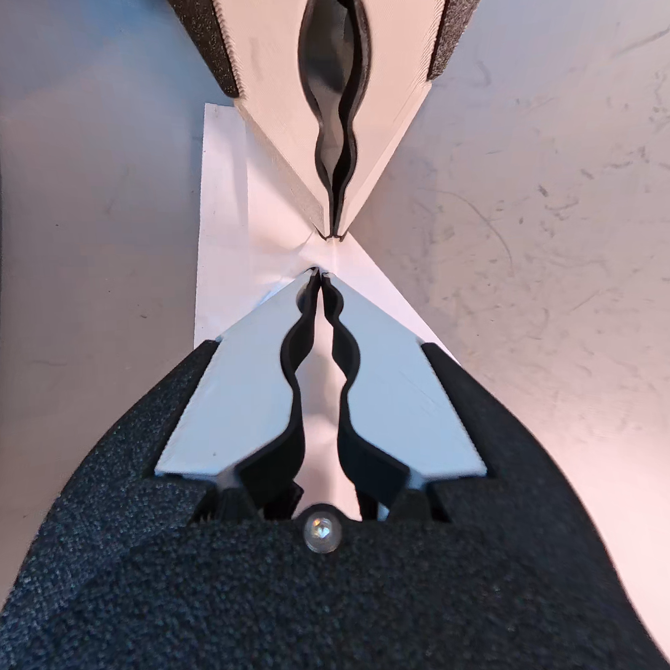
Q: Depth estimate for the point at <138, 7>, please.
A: 137 mm
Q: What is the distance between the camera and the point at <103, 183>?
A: 144 mm
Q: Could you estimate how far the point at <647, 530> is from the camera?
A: 171 mm
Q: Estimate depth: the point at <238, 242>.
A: 150 mm
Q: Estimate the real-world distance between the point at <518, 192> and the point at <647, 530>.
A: 169 mm
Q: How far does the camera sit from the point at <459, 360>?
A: 160 mm
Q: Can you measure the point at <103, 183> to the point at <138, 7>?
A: 79 mm
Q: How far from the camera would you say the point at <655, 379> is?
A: 165 mm
